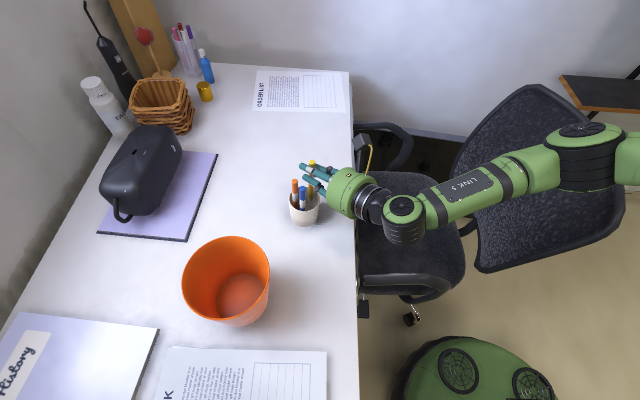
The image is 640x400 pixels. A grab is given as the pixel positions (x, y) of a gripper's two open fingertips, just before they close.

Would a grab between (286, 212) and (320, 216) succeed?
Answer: Yes

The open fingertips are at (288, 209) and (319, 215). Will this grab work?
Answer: Yes

